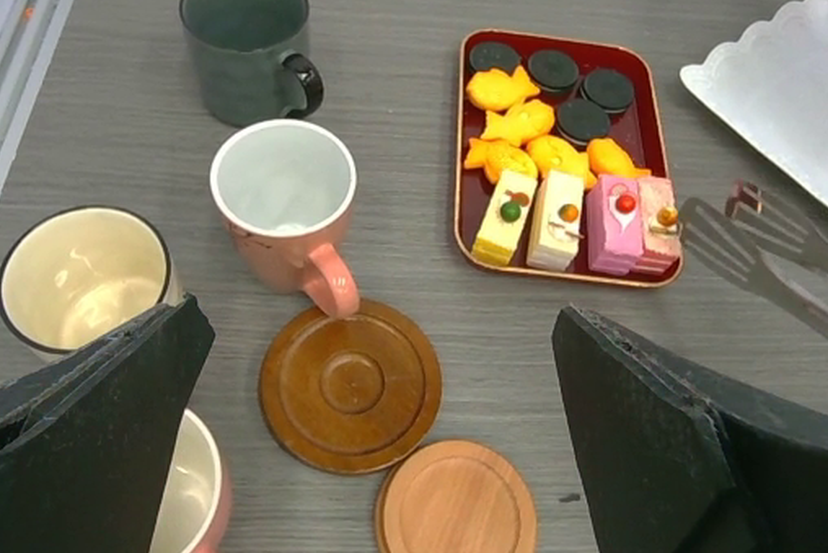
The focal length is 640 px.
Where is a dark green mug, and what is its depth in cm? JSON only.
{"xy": [245, 13], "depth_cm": 48.6}
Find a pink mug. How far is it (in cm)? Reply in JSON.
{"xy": [284, 181], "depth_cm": 41.2}
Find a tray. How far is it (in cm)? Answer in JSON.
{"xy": [636, 129], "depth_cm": 53.8}
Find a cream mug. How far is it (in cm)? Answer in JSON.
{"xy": [88, 268], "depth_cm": 38.1}
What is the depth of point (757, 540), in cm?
7.2
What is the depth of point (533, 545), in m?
0.357
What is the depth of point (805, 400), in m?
0.433
